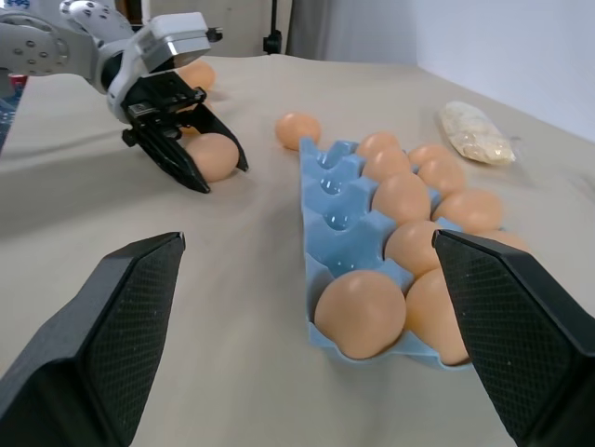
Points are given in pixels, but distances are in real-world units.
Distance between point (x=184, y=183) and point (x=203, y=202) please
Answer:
~2.7 centimetres
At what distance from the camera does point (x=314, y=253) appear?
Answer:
~22.9 centimetres
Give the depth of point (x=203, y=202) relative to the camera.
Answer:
~29.9 centimetres
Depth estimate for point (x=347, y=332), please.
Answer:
~17.8 centimetres
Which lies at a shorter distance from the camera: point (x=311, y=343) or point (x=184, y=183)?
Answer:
point (x=311, y=343)
